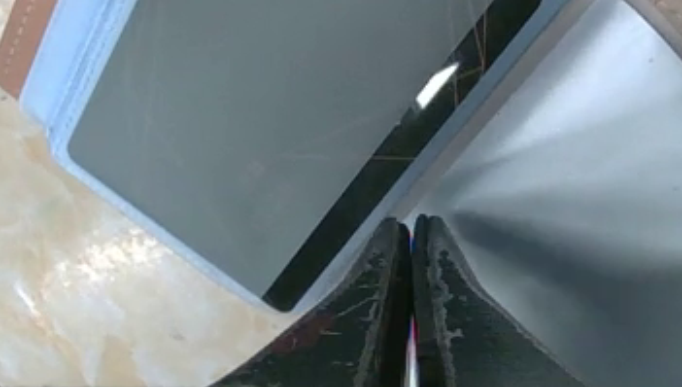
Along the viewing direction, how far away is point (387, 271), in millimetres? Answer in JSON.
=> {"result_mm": 115}
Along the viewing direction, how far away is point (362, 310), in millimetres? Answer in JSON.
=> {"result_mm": 101}
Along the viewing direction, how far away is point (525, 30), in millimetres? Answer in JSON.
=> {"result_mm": 122}
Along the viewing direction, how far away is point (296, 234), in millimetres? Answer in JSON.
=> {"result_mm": 155}
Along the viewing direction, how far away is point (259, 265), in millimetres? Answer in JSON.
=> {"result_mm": 163}
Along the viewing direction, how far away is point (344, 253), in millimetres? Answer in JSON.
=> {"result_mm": 154}
